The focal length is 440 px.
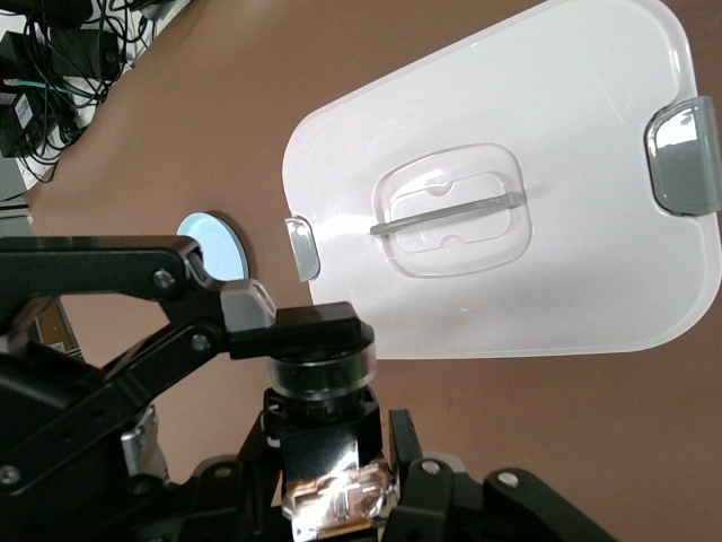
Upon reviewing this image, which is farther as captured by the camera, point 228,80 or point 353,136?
point 228,80

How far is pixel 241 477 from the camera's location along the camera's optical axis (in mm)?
114

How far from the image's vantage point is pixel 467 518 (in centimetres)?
10.4

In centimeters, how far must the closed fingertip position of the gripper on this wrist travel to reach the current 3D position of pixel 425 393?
43.3

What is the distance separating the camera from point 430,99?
330 millimetres

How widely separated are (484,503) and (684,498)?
467 millimetres

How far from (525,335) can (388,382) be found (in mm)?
303

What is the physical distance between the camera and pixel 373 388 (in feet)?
2.037

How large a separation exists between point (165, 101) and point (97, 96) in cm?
21.3

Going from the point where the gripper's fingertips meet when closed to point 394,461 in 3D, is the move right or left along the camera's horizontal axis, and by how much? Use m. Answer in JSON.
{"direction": "right", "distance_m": 0.020}

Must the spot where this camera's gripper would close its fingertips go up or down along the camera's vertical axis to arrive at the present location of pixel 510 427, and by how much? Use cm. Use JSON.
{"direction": "down", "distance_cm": 12.5}

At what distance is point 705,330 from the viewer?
392 mm

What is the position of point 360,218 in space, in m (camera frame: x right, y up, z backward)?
(-0.003, 0.049, -0.392)

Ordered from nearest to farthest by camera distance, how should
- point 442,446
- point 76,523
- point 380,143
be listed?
point 76,523
point 380,143
point 442,446

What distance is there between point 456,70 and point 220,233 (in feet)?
1.658

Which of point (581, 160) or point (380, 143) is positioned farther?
point (380, 143)

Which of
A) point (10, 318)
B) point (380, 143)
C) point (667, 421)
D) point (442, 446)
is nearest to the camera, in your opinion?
point (10, 318)

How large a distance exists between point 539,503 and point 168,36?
2.687 ft

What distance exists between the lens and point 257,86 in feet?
2.023

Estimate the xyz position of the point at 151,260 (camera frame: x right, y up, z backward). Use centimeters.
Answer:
(-6.0, 0.4, -12.2)

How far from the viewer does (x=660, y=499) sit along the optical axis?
0.444 metres

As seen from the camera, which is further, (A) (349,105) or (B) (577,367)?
(B) (577,367)

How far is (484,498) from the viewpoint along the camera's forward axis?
0.352 feet

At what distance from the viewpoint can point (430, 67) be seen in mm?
323

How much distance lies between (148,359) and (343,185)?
0.945 feet

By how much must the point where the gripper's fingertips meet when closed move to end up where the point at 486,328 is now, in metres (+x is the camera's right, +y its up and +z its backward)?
(0.110, 0.015, -0.187)

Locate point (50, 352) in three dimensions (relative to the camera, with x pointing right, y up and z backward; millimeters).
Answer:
(-101, -26, -140)
